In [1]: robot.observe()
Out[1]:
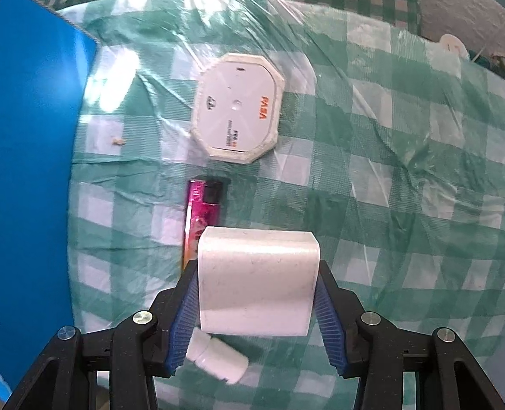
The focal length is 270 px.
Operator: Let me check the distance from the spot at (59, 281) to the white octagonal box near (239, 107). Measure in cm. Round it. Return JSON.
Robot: {"answer_cm": 20}
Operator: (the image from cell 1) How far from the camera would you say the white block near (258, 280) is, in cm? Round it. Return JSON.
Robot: {"answer_cm": 11}
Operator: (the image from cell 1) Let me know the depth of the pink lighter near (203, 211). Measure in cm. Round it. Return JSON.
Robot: {"answer_cm": 17}
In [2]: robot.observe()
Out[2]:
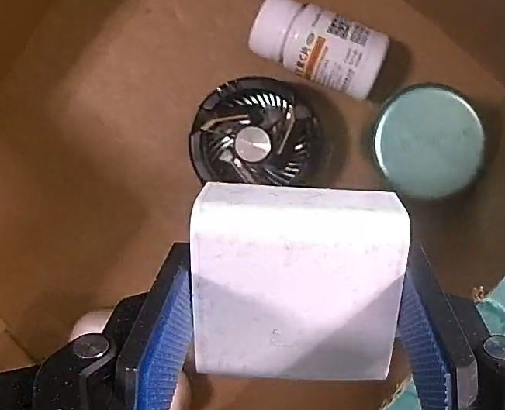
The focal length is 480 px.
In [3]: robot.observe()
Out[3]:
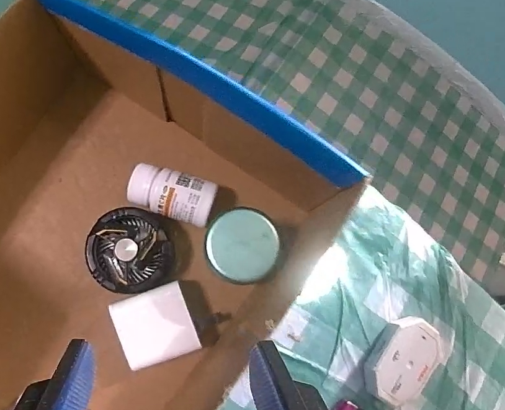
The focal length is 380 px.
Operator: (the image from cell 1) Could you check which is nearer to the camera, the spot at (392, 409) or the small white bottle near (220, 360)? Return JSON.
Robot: {"answer": "spot at (392, 409)"}
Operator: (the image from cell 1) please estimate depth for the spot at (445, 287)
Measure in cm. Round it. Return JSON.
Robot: {"answer_cm": 17}
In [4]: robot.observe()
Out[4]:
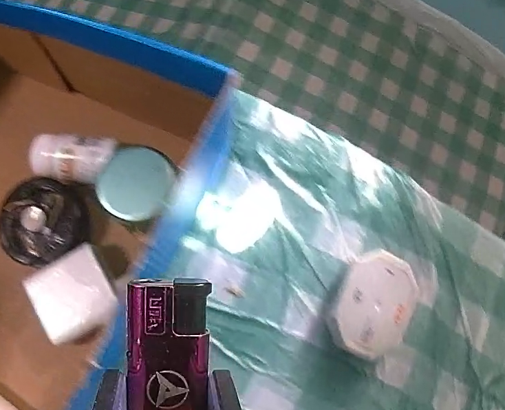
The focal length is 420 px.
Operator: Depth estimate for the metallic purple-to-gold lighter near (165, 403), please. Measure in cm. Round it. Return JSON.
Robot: {"answer_cm": 10}
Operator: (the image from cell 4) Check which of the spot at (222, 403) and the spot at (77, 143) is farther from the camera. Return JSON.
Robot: {"answer": "spot at (77, 143)"}
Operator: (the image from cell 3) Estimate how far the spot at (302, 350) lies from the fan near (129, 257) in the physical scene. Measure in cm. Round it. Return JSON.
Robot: {"answer_cm": 14}
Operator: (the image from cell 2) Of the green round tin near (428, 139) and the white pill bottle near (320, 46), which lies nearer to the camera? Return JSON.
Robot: {"answer": "green round tin"}
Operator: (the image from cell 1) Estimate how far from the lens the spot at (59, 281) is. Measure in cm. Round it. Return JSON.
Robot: {"answer_cm": 18}
